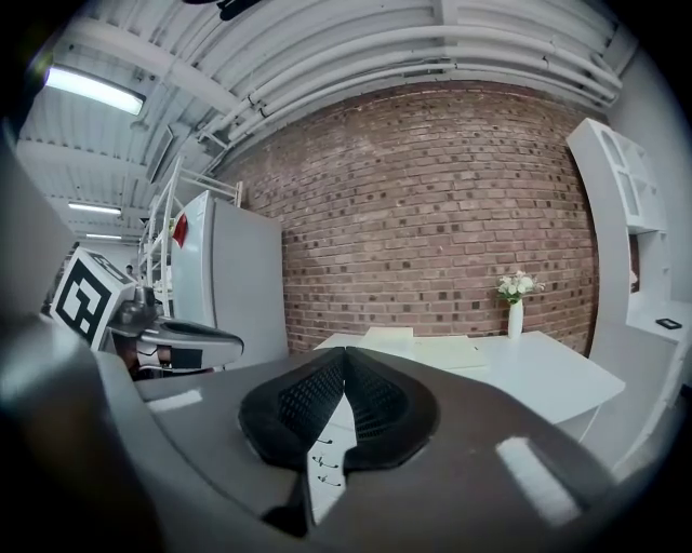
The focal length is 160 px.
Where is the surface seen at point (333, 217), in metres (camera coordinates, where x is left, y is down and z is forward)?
(0.076, -0.341, 1.003)

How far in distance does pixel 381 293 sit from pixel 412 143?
945 mm

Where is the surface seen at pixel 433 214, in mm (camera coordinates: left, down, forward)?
(-472, -308, 794)

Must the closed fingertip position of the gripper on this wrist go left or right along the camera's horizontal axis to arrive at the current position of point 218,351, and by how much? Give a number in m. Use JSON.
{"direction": "left", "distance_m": 0.117}

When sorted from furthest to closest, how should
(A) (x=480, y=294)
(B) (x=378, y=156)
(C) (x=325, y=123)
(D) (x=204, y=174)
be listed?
1. (D) (x=204, y=174)
2. (C) (x=325, y=123)
3. (B) (x=378, y=156)
4. (A) (x=480, y=294)

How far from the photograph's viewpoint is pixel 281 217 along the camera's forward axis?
1.16m

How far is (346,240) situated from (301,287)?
17.68 inches

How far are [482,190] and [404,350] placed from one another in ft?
3.05

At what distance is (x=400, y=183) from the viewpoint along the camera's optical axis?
85.2cm

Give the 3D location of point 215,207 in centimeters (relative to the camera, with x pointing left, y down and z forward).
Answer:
(60.2, -29.5, 61.2)

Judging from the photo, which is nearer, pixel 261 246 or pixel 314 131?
pixel 261 246

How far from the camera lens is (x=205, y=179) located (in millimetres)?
1031

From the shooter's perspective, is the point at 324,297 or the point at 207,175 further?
the point at 207,175

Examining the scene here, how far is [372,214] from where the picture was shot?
0.91 metres

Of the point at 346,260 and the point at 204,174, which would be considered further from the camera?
the point at 204,174

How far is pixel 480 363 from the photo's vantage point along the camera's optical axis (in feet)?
1.57

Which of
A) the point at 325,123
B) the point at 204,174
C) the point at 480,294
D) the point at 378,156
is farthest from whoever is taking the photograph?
the point at 204,174

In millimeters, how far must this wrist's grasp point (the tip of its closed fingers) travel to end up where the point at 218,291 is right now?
778

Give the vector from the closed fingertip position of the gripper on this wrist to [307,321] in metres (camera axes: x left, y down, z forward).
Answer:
(0.253, 0.290, 0.971)

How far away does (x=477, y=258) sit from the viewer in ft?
2.34

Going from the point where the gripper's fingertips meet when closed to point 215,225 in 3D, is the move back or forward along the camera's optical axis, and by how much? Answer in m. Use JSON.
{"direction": "forward", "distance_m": 0.514}

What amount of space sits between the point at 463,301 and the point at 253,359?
1174mm

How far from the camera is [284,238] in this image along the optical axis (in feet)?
3.76

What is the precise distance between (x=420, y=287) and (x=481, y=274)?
1.114 feet

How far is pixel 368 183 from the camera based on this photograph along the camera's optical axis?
3.017 feet

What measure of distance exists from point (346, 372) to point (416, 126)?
1302 millimetres

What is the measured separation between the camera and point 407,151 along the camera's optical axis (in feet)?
2.72
